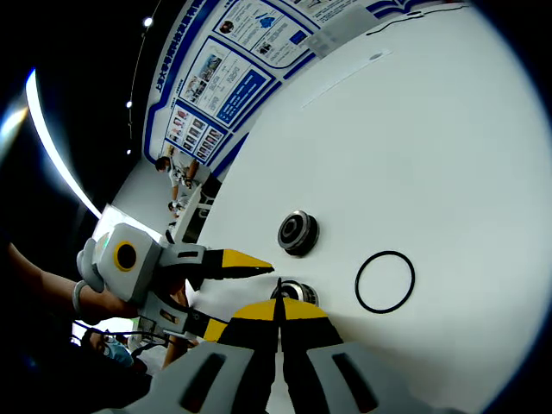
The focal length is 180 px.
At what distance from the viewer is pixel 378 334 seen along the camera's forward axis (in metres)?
0.083

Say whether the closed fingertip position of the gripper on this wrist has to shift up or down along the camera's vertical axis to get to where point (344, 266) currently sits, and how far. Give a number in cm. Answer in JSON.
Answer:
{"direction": "up", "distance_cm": 1.9}

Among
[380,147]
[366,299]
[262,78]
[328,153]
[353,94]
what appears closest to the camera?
[366,299]

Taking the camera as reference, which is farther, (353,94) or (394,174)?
(353,94)

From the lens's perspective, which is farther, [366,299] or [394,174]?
[394,174]

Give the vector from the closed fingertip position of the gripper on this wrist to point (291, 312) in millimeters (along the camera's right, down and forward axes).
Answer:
(2, -11, -42)

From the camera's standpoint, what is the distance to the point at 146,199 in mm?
3429

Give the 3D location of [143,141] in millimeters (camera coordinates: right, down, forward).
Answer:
(-3047, -1597, 3031)

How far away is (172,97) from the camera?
2.087 m

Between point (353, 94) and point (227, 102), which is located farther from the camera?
point (227, 102)

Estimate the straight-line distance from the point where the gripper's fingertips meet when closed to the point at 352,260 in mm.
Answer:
58

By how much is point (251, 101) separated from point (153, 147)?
8.537ft

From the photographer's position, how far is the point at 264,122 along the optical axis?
74.6cm

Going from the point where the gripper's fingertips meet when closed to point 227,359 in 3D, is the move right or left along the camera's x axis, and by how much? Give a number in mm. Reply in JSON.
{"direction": "left", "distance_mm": 22}

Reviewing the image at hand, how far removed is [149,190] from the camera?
348.8cm

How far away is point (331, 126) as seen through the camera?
257 millimetres

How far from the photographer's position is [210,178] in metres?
2.308

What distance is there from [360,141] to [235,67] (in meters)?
2.370

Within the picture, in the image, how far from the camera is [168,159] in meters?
2.087

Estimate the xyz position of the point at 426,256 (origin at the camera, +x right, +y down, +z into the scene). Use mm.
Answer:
(92, 27, 85)

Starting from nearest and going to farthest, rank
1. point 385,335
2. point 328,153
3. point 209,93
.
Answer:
point 385,335 < point 328,153 < point 209,93

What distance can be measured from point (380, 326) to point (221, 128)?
306.4cm

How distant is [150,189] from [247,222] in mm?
4389

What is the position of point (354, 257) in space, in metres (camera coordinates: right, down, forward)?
(0.058, 0.034, 0.129)

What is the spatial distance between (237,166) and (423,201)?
63.8 centimetres

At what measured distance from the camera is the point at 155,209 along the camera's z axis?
353.1cm

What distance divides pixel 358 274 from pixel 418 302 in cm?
5.1
